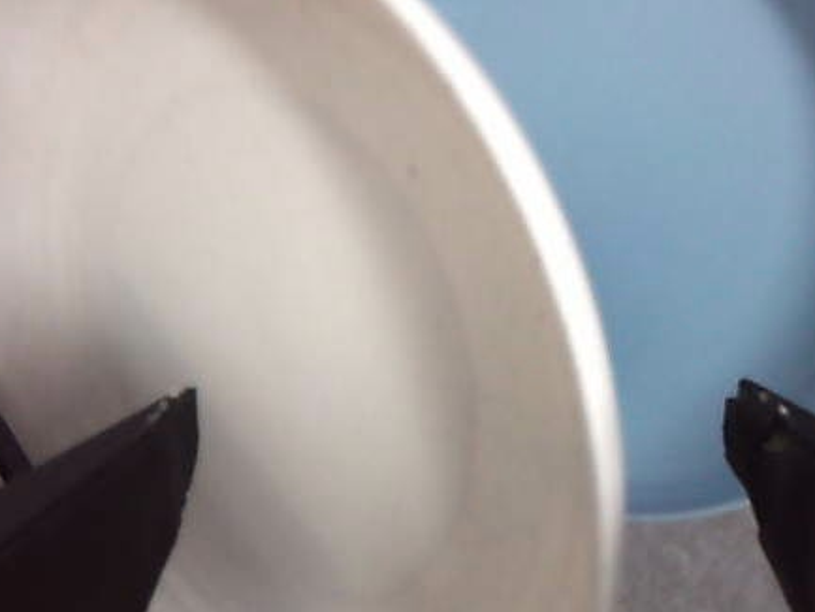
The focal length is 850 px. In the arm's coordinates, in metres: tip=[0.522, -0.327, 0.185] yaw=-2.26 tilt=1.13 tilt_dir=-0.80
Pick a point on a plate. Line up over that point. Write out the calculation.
Plate: pixel (725, 61)
Going straight down, the gripper lands at: (389, 602)
Error right in the image ≈ 0.081 m
Error up in the image ≈ 0.137 m
Image right, in the arm's axes = (cos(yaw), sin(yaw)) = (cos(-2.26), sin(-2.26)) = (-0.636, -0.772)
Image up, in the arm's axes = (-sin(yaw), cos(yaw)) = (0.772, -0.636)
Move = error right · image right + error up · image up = 0.081 · (-0.636, -0.772) + 0.137 · (0.772, -0.636) = (0.054, -0.150) m
New position = tip + move = (0.522, -0.327) + (0.054, -0.150) = (0.576, -0.477) m
Distance to move = √(0.054² + (-0.150)²) = 0.159 m
Lined up before the move (within 0.02 m)? 0.159 ≥ 0.02, so no
